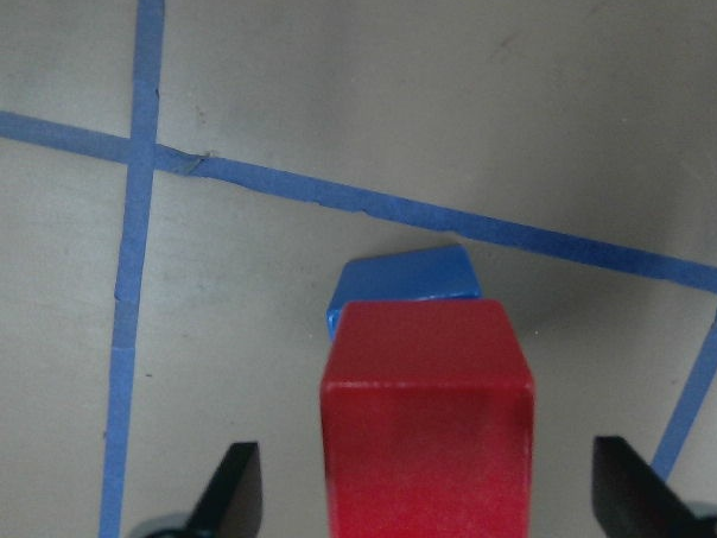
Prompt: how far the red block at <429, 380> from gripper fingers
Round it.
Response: The red block at <429, 380> sits 5 centimeters from the gripper's fingertips.

